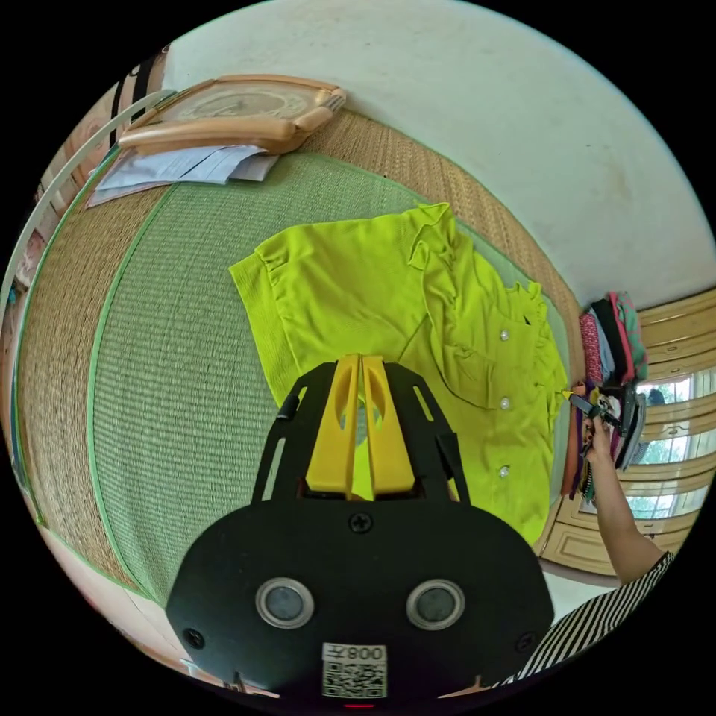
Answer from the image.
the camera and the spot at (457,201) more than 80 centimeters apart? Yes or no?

no

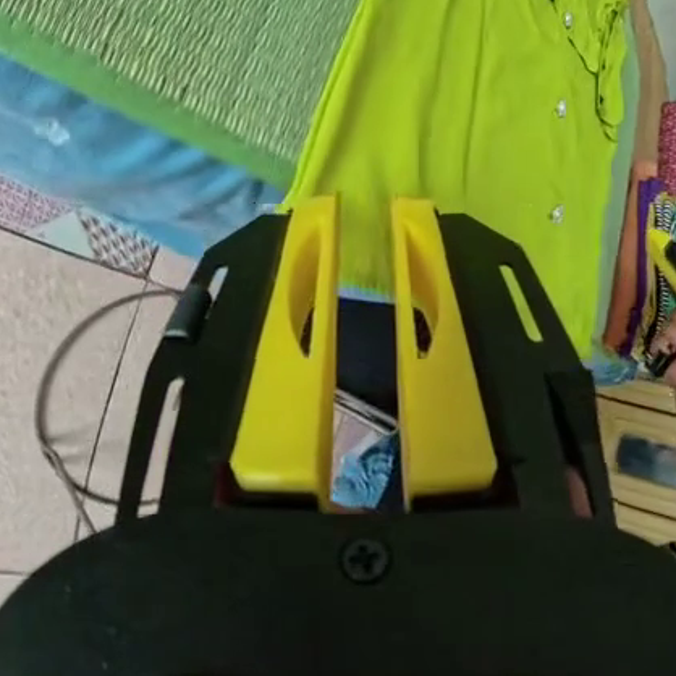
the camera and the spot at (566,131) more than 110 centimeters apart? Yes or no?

no

